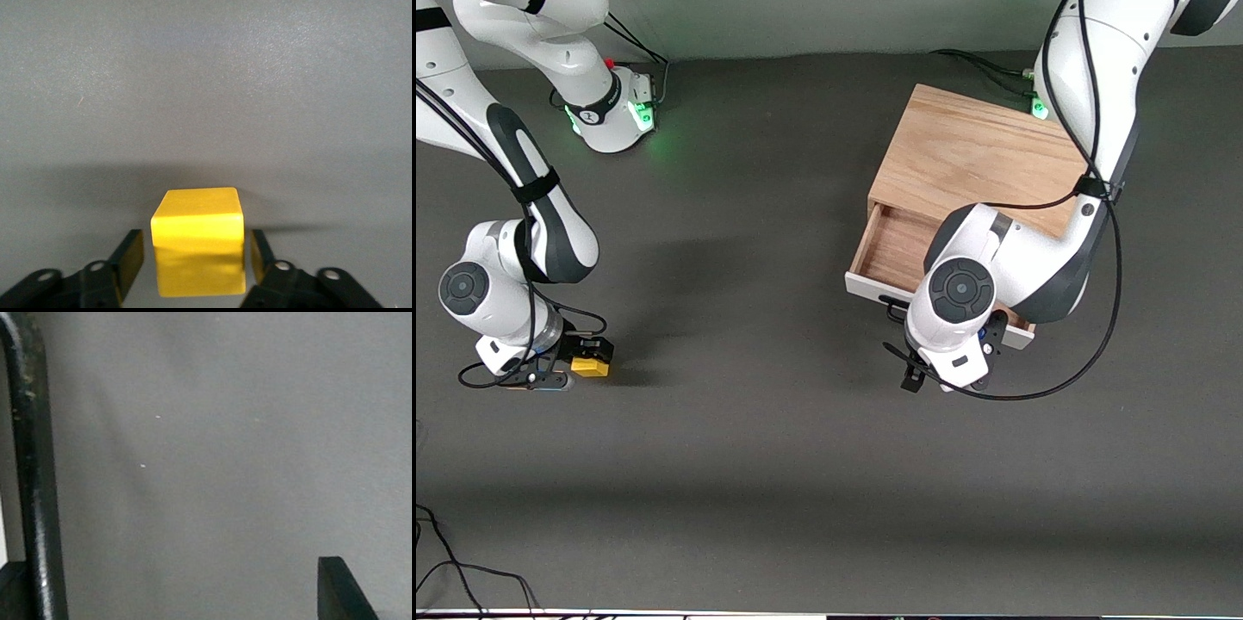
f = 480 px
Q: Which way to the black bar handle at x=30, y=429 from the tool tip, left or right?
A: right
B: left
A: B
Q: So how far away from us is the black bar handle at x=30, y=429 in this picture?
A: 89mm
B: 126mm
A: B
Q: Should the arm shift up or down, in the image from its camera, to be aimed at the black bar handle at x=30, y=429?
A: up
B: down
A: A
